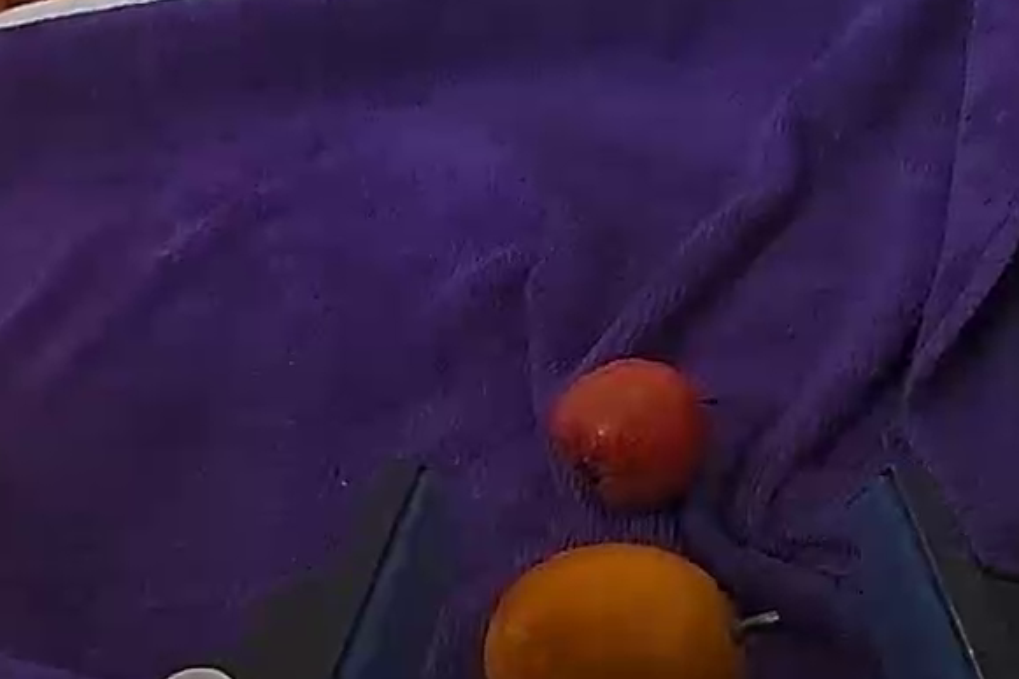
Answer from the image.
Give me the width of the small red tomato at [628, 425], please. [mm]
21 mm or so.
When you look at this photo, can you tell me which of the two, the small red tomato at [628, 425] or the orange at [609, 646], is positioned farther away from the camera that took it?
The small red tomato lies farther out.
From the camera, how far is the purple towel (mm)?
Somewhere near 241 mm.
